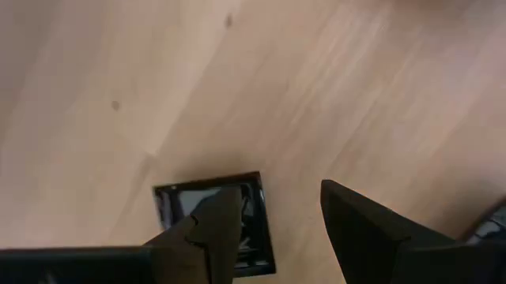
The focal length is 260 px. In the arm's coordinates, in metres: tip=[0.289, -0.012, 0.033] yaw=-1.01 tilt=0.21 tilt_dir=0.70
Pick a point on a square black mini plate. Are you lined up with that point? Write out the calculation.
Square black mini plate: at (178, 196)
Going straight down, the gripper lands at: (274, 165)
Gap right in the image ≈ -0.055 m
Gap up in the image ≈ -0.015 m
Image right, in the arm's axes = (cos(yaw), sin(yaw)) = (cos(-1.01), sin(-1.01)) = (0.532, -0.847)
Image up, in the arm's axes = (-sin(yaw), cos(yaw)) = (0.847, 0.532)
Move = gap right × image right + gap up × image up = -0.055 × (0.532, -0.847) + (-0.015) × (0.847, 0.532) = (-0.042, 0.039) m
Target = tip + move = (0.289, -0.012) + (-0.042, 0.039) = (0.247, 0.027) m
Distance to move = √((-0.042)² + 0.039²) = 0.057 m
Lined up (within 0.02 m)? 0.057 ≥ 0.02, so no
